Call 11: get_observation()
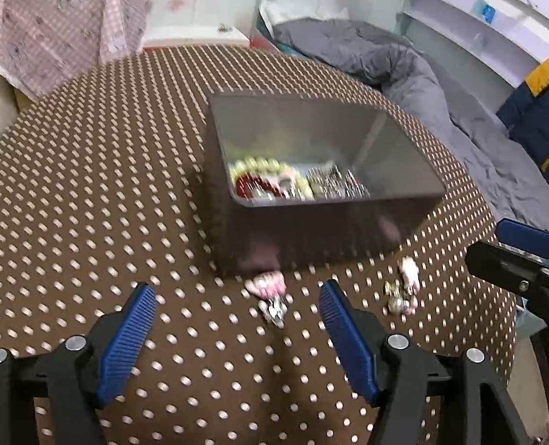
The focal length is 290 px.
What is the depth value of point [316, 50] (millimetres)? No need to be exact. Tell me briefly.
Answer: Approximately 1190mm.
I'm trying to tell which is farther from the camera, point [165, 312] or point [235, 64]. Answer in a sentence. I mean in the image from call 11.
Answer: The more distant is point [235, 64].
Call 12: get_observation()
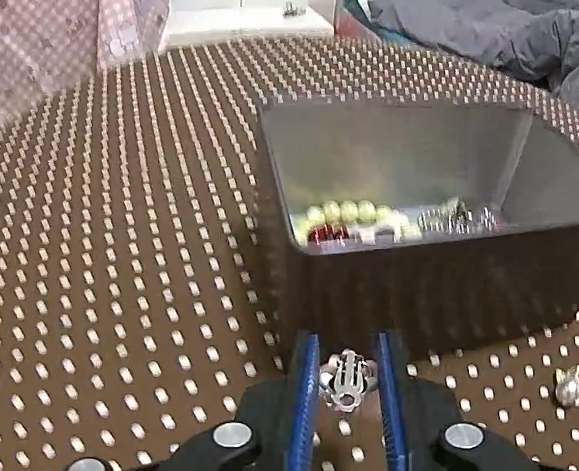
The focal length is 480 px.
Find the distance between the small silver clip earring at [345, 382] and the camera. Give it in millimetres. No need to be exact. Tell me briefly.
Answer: Somewhere near 126mm.
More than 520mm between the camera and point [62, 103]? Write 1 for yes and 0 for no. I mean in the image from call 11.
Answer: 0
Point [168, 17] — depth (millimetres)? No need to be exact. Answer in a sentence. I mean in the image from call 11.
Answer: I'd say 1261mm.
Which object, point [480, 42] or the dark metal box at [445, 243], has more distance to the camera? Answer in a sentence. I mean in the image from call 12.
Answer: That's point [480, 42].
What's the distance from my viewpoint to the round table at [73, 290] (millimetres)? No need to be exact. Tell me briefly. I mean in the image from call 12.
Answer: About 200mm from the camera.
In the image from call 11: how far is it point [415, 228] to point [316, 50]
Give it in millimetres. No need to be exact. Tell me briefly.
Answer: Somewhere around 1295mm.
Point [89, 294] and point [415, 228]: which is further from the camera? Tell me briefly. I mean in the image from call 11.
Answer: Point [415, 228], I'd say.
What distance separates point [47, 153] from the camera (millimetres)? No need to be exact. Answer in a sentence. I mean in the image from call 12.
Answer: It's about 282mm away.
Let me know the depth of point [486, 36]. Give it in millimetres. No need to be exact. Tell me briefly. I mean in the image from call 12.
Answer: About 1201mm from the camera.
